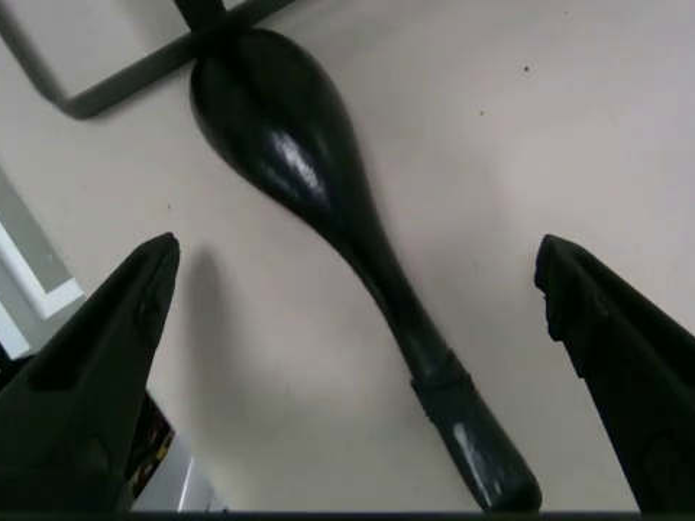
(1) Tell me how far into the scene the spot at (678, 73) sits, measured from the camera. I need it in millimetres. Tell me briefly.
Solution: It's 125 mm away.
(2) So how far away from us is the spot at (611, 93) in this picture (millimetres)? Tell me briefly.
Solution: Its depth is about 123 mm.
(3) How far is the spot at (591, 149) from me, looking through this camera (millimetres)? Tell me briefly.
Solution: 123 mm from the camera.
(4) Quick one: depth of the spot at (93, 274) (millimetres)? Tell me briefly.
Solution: Roughly 136 mm.
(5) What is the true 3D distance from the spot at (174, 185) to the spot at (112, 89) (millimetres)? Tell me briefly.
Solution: Looks like 31 mm.
